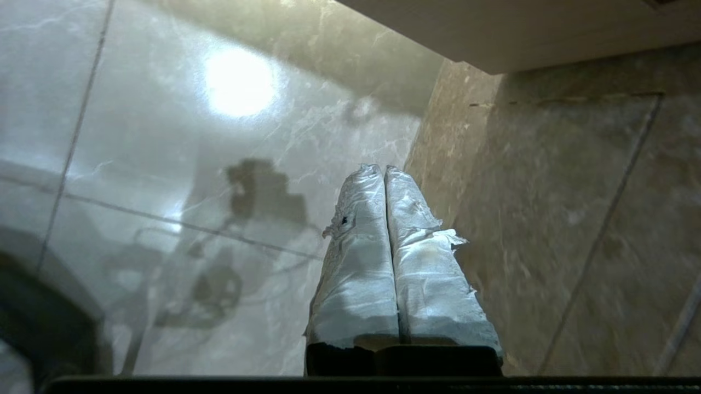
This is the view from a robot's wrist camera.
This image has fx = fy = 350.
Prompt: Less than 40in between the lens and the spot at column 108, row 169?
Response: Yes.

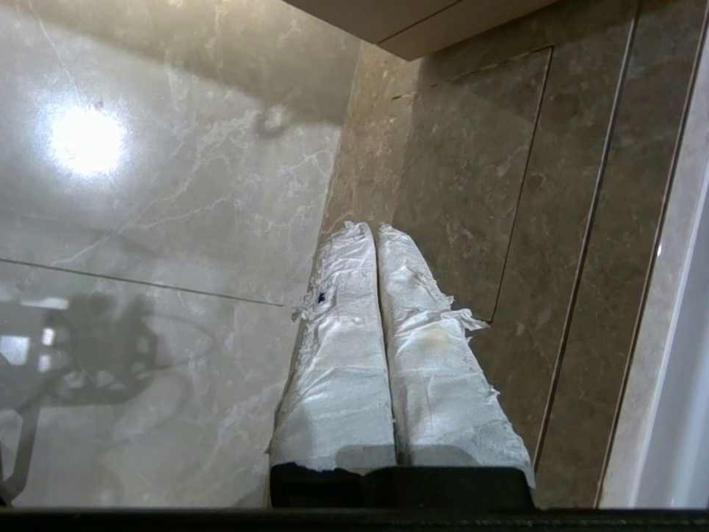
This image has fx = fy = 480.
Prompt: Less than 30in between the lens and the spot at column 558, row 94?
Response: Yes.

